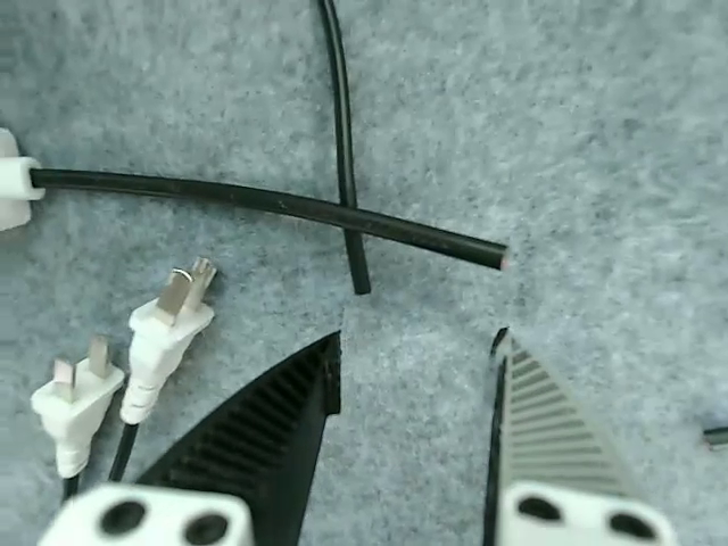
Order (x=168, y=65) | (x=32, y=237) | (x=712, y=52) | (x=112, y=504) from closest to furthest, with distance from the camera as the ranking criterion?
(x=112, y=504) → (x=712, y=52) → (x=168, y=65) → (x=32, y=237)

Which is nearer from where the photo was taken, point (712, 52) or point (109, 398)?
point (712, 52)

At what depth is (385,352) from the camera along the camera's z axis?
14.2 centimetres

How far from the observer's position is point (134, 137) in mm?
136

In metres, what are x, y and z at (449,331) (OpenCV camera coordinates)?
(0.023, 0.016, 0.137)

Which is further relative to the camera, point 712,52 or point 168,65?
point 168,65

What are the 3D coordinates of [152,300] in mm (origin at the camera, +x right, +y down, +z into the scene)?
(-56, 7, 137)

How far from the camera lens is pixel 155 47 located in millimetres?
128

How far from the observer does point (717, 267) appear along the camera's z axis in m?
0.121

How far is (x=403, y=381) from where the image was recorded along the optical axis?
144mm

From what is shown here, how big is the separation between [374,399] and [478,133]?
0.077 m

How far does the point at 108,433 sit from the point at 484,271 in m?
0.130

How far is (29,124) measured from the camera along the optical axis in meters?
0.140

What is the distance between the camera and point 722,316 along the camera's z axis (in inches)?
4.87

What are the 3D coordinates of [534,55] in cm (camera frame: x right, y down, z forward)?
(3.8, -4.8, 11.4)

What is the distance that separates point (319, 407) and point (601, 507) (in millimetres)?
60

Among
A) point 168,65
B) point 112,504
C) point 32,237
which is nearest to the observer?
point 112,504

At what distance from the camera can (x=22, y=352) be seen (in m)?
0.163

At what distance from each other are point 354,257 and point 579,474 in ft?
0.214

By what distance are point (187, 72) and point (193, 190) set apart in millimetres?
29

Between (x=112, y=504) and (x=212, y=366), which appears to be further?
(x=212, y=366)

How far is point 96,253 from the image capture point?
0.485ft

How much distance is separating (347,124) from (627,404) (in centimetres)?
10.1
